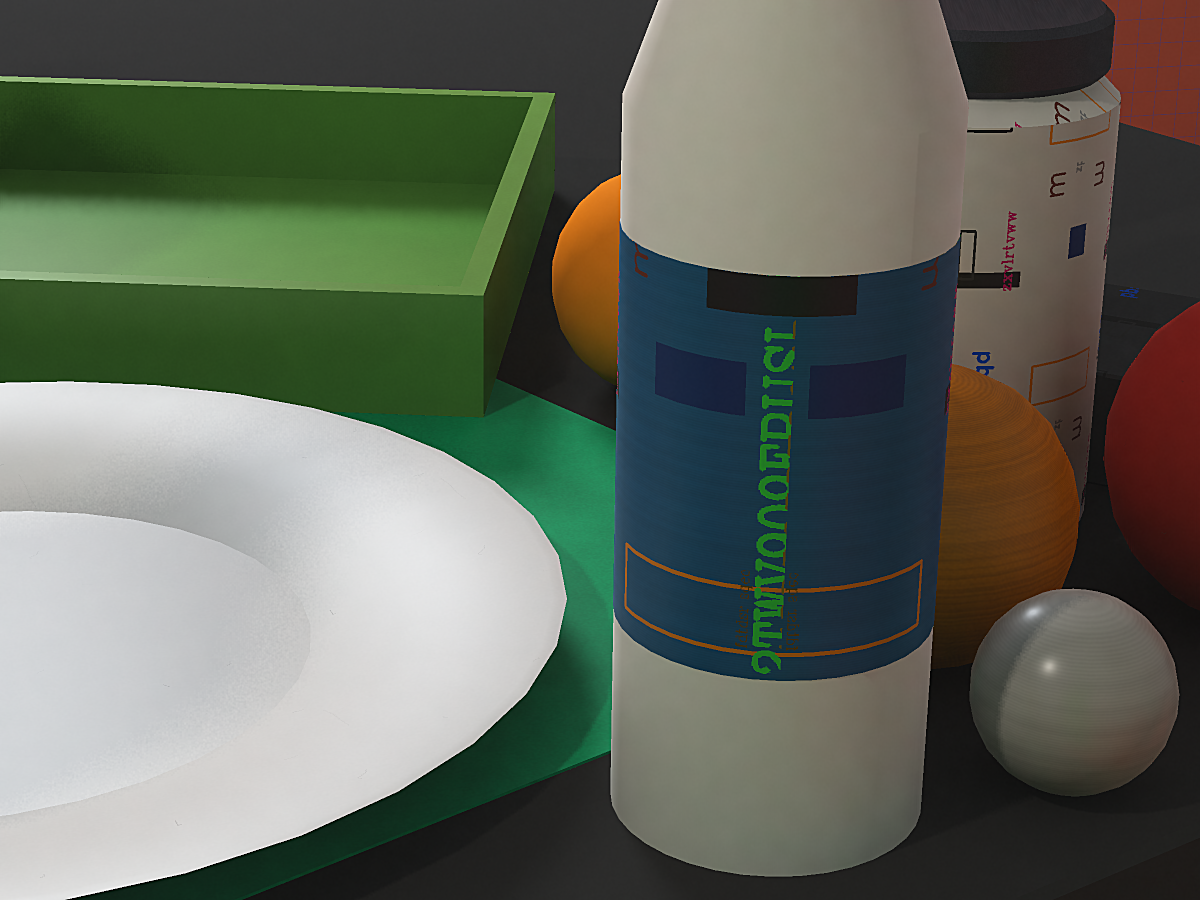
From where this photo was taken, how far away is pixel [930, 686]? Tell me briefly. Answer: The photo places pixel [930, 686] at a depth of 541 millimetres.
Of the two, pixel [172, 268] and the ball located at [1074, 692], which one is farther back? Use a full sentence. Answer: Between pixel [172, 268] and the ball located at [1074, 692], the greater distance from the camera belongs to pixel [172, 268].
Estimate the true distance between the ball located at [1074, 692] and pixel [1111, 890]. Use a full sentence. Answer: The Euclidean distance from the ball located at [1074, 692] to pixel [1111, 890] measures 37 millimetres.
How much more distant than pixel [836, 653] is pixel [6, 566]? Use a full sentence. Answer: The depth of pixel [6, 566] minus the depth of pixel [836, 653] comes out to 126 millimetres.
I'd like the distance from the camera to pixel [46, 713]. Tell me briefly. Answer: The depth of pixel [46, 713] is 514 millimetres.
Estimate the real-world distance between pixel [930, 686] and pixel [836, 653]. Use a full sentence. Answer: Measured in 3D, the distance from pixel [930, 686] to pixel [836, 653] is 93 millimetres.
